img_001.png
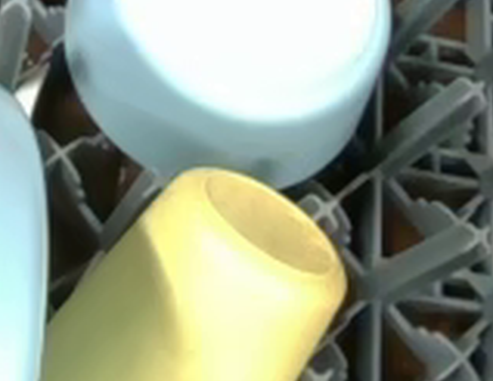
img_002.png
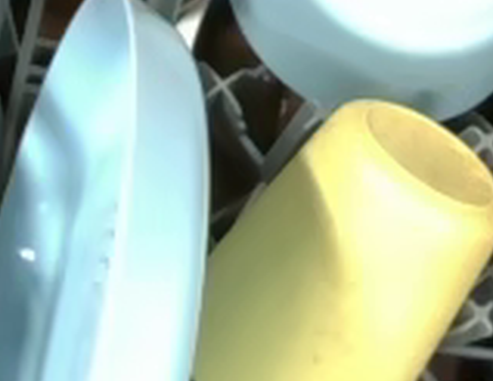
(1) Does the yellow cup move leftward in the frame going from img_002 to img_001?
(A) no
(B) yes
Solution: (B) yes
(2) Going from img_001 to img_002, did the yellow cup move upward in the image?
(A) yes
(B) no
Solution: (A) yes
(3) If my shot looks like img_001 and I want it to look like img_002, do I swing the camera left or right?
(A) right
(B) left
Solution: (B) left
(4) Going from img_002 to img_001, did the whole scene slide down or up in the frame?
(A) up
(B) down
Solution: (B) down
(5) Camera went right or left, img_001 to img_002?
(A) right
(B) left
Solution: (B) left
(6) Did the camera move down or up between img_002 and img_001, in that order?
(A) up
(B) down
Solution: (A) up
